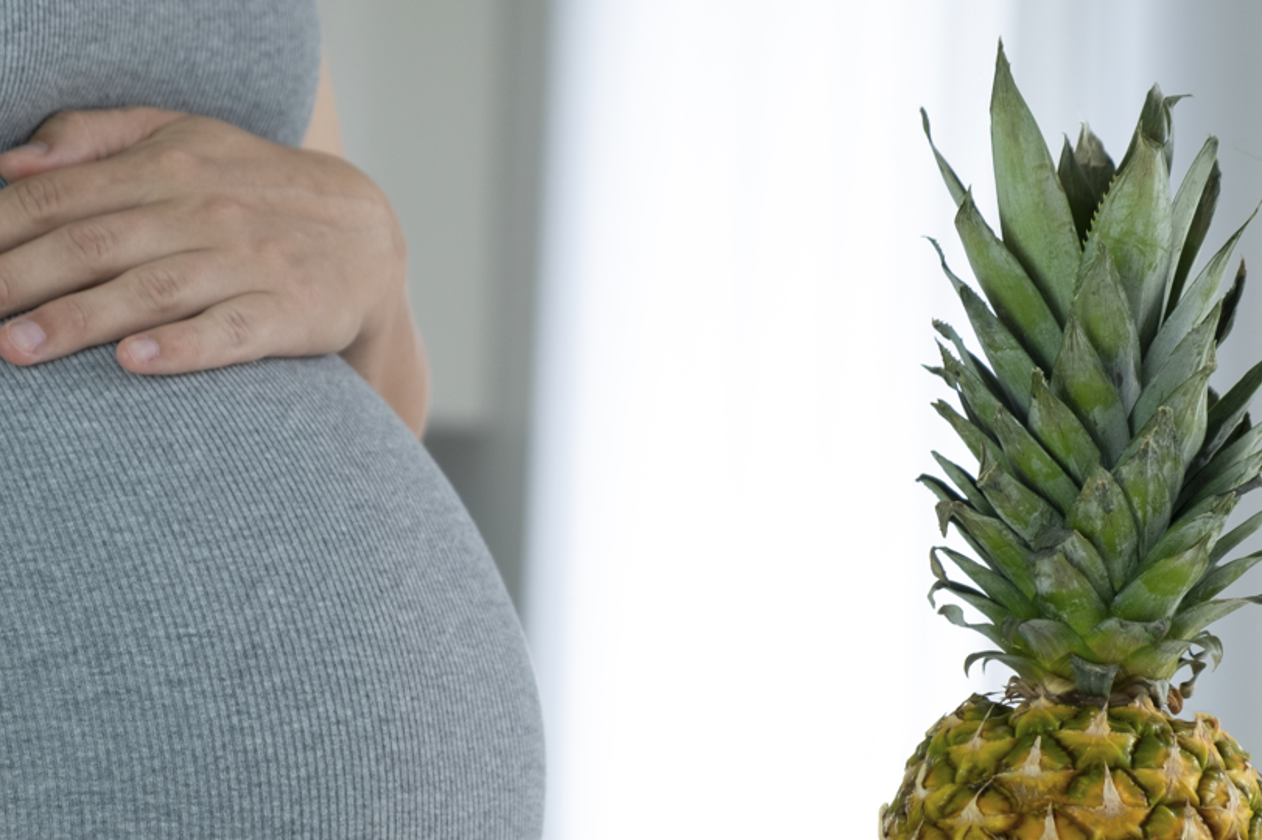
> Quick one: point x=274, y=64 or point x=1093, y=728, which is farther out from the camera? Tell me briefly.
Point x=274, y=64.
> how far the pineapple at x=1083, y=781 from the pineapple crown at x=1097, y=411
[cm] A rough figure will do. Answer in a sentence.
It comes to 9 centimetres.
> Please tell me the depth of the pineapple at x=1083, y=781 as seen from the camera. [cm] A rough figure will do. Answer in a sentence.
Its depth is about 59 centimetres.
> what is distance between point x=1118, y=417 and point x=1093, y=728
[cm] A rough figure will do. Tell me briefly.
Around 8 centimetres, point to point.
